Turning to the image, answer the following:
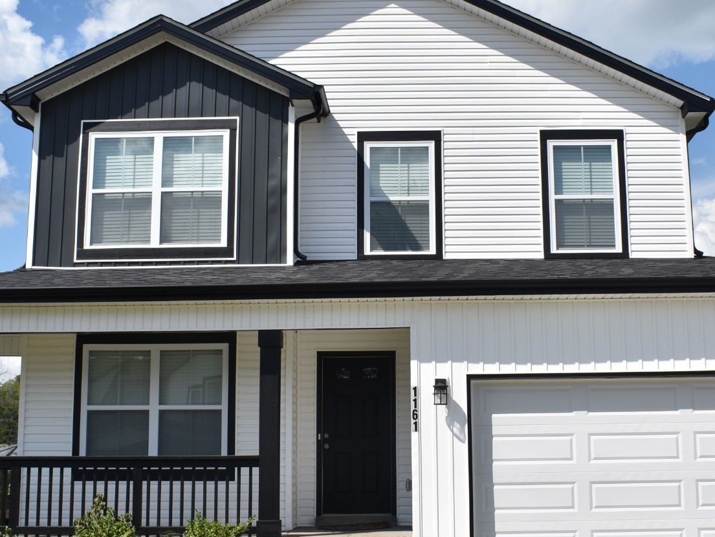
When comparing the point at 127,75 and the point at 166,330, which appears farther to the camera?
the point at 127,75

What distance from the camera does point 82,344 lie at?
41.5 feet

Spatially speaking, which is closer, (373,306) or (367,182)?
(373,306)

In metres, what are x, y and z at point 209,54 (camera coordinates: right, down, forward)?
(-1.98, -2.86, 13.11)

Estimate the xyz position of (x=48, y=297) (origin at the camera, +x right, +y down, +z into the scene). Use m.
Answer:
(-3.42, 0.32, 10.87)

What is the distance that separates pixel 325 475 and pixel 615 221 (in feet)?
17.5

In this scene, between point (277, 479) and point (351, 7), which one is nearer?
point (277, 479)

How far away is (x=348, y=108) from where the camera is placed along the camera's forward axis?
549 inches

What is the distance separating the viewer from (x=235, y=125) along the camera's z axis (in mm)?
12986

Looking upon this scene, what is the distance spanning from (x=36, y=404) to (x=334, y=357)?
3.90 m

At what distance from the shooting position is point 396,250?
13371mm

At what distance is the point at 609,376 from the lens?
1059 centimetres

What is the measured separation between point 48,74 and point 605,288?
780 centimetres

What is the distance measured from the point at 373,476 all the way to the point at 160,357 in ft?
10.5

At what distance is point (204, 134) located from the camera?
13021 millimetres

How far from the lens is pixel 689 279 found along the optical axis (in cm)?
1030

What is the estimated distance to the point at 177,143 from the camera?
42.9 ft

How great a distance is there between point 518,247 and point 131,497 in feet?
20.0

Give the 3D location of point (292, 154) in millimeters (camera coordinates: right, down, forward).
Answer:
(-859, -1508, 12853)

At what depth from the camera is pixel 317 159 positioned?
13722 millimetres

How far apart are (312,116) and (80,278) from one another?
395 cm
